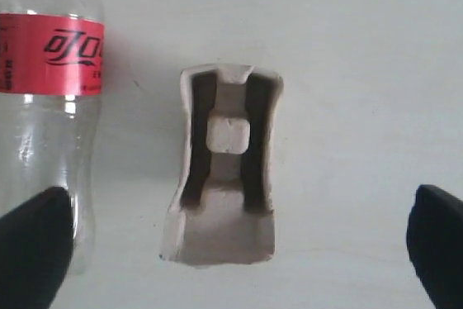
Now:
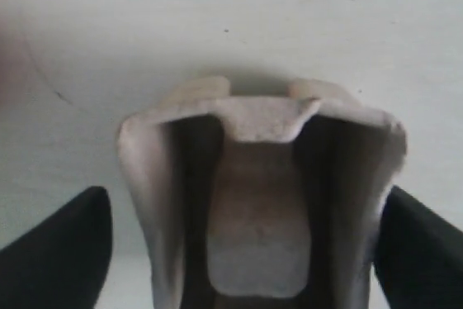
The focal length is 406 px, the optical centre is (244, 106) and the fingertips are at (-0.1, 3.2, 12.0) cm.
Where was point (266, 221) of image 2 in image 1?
[233, 118]
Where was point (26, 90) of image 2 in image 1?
[122, 80]
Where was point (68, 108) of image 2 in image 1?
[139, 91]
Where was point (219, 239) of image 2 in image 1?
[213, 122]
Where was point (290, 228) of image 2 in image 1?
[242, 121]
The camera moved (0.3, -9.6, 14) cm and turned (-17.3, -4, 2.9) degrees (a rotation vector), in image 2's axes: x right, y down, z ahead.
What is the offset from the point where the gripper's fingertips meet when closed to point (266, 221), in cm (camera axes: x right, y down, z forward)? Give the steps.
Same point in image 1: (233, 118)
Lens distortion: small
Corrected for the turn = (233, 118) rotated by (17.3, 4, -2.9) degrees = (259, -8)
Parallax in y = -8 - 221 = -229 px
Pixels from centre = -8 - 106 = -114 px
Depth = (focal length · move down - pixels from centre · move ahead) / parallax = (406 · (-9.6) - (-114) · 14) / (-229) = (-3897.6 - (-1596)) / (-229) = -2301.6 / (-229) = 10.1 cm
Right of the camera = (x - centre x) · depth / focal length = (266 - 244) · 10.1 / 406 = 0.5 cm
Down from the camera = (y - centre y) · depth / focal length = (221 - 106) · 10.1 / 406 = 2.9 cm
Offset = (right, down, depth) - fingertips = (0.5, 2.9, 10.1) - (-0.1, 3.2, 12.0) = (0.6, -0.3, -1.9) cm
Between the fingers? maybe
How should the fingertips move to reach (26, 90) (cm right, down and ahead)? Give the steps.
Same point in image 1: (122, 80)
Lens distortion: small
Corrected for the turn = (122, 80) rotated by (17.3, 4, -2.9) degrees = (141, -42)
Parallax in y = -42 - 90 = -132 px
Pixels from centre = -42 - 106 = -148 px
Depth = (focal length · move down - pixels from centre · move ahead) / parallax = (406 · (-9.6) - (-148) · 14) / (-132) = (-3897.6 - (-2072)) / (-132) = -1825.6 / (-132) = 13.8 cm
Right of the camera = (x - centre x) · depth / focal length = (26 - 244) · 13.8 / 406 = -7.4 cm
Down from the camera = (y - centre y) · depth / focal length = (90 - 106) · 13.8 / 406 = -0.5 cm
Offset = (right, down, depth) - fingertips = (-7.4, -0.5, 13.8) - (-0.1, 3.2, 12.0) = (-7.3, -3.7, 1.8) cm
Between the fingers? no
